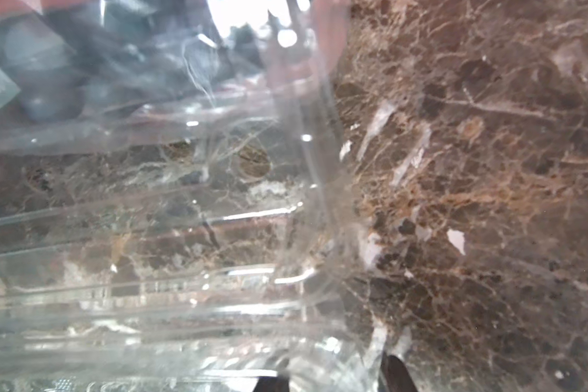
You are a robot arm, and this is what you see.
how far do the fingers have to go forward to get to the container seen at (140, 248)
Give it in centimetres. 6.7 cm
Test item: indicate whether the container seen at (140, 248) is located left or right of the gripper. left
